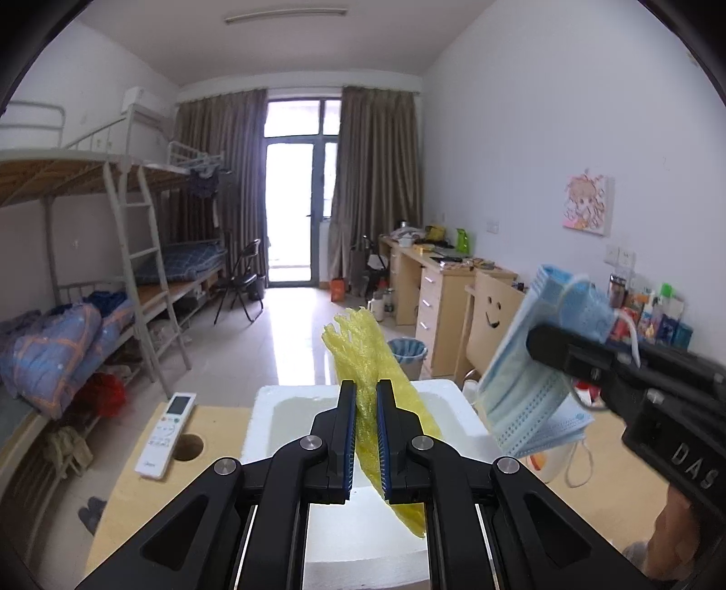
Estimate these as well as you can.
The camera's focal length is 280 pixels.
How far away does the spot at pixel column 549, row 143 sit from the point where this was shot (meters)? Number only.

1.1

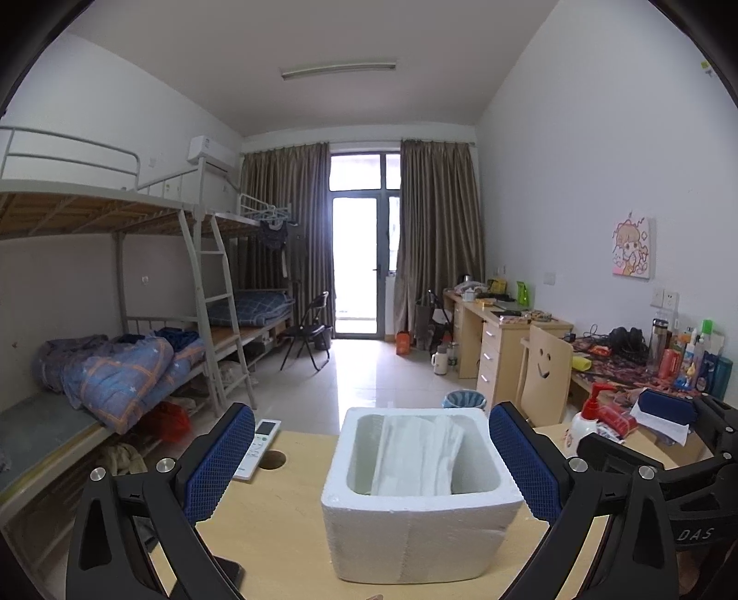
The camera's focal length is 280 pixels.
How far away does the spot at pixel column 395, row 128 sit from the point where this was shot (meters)? Number only.

3.2

